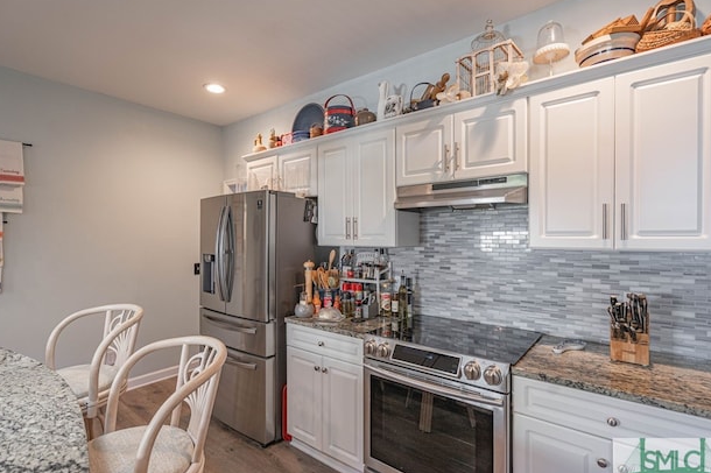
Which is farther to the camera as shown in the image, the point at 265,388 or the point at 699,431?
the point at 265,388

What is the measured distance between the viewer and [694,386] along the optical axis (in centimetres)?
133

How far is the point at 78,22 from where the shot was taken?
215cm

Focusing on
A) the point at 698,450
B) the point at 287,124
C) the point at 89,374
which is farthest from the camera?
the point at 287,124

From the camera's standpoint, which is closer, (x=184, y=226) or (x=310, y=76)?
(x=310, y=76)

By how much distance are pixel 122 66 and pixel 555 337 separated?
3432 millimetres

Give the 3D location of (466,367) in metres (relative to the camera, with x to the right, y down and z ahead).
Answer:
(0.51, 0.60, 1.64)

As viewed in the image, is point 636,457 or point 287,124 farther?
point 287,124

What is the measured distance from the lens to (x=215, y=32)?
2.23 metres

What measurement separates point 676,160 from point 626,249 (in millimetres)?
397

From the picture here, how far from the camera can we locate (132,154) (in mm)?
3426

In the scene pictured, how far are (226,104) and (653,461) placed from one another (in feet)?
12.4

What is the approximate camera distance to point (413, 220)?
2443mm

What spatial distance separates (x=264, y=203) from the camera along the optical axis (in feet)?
8.24

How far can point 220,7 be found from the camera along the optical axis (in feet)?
6.56

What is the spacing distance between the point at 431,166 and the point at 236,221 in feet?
4.82

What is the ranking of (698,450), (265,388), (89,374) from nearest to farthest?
(698,450) < (89,374) < (265,388)

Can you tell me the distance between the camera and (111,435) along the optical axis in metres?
1.32

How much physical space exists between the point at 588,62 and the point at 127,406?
3994 mm

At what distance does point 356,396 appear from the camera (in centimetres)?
209

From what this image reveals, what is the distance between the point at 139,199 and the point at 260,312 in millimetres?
1915

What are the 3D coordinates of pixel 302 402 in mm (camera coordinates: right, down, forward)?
(-348, 1095, 2372)

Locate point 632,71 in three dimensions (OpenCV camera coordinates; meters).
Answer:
(1.17, -0.70, 1.53)
